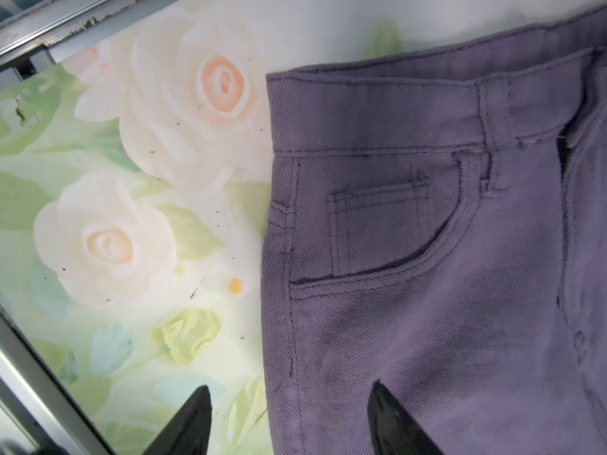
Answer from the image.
Give me the range from the camera to the trousers seen at column 463, row 247. I need it in centimetres. Return JSON.
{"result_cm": 15.2}
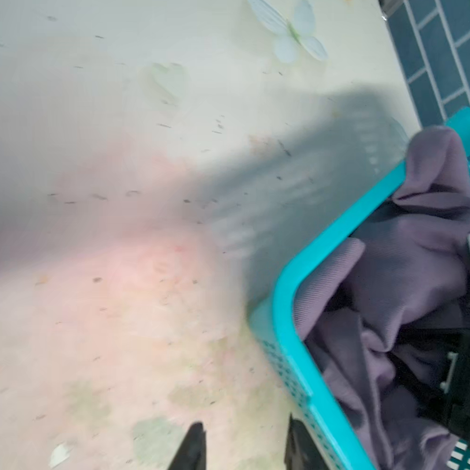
Give me the range from the camera to the butterfly seen at column 292, row 31. I need it in centimetres. Return JSON.
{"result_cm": 36.6}
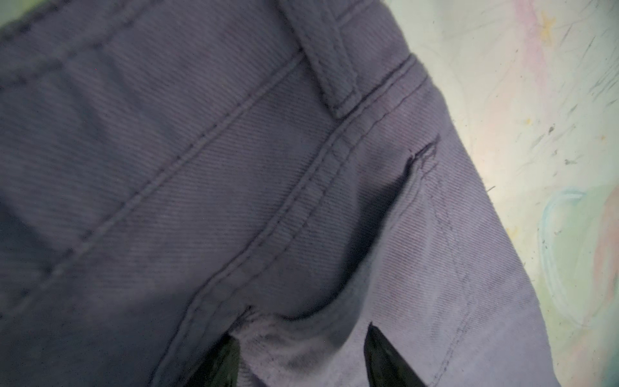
Give me the range from the camera to the cloth seen at column 241, row 183. I need it in centimetres. Return JSON.
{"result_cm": 7.8}
